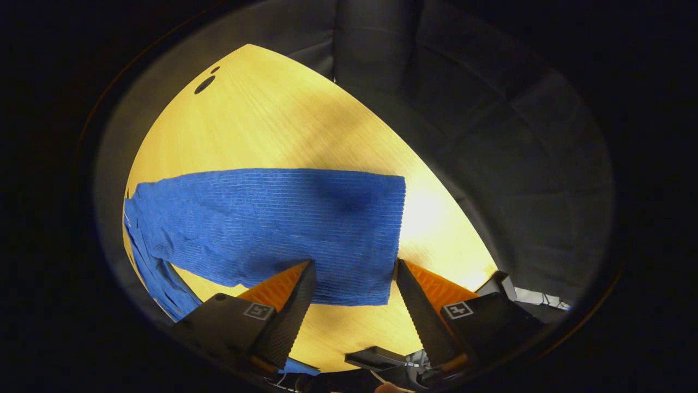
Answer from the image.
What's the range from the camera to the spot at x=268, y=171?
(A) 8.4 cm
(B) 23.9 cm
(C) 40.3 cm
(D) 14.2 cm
D
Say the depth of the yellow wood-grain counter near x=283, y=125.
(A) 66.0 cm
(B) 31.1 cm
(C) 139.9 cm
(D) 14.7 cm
D
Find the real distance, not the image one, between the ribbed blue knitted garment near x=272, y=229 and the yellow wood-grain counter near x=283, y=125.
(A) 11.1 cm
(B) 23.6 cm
A
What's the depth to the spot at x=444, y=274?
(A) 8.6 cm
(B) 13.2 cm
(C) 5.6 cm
B
